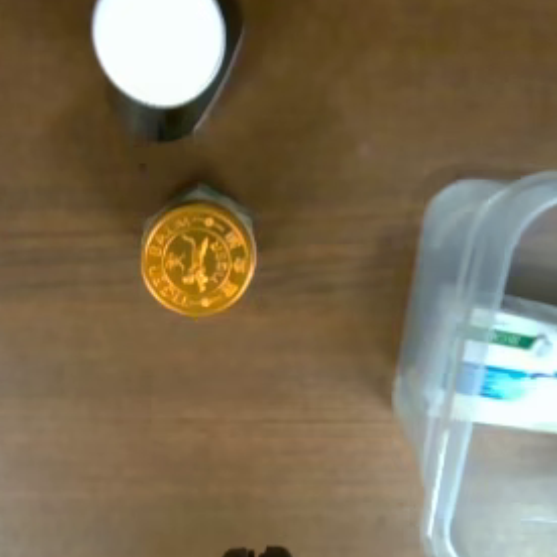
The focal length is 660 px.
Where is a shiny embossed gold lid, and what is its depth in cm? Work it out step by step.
Pixel: (196, 245)
Opposite edges: (198, 200), (198, 315)
Size in the image = 315 - 200 = 115 px
Physical size ≈ 3.9 cm
Distance = focal length * physical size / size in the image = 660 * 3.9 / 115 = 22.4 cm
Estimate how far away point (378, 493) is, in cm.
31.8
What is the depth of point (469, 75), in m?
0.255
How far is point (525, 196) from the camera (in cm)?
17.6
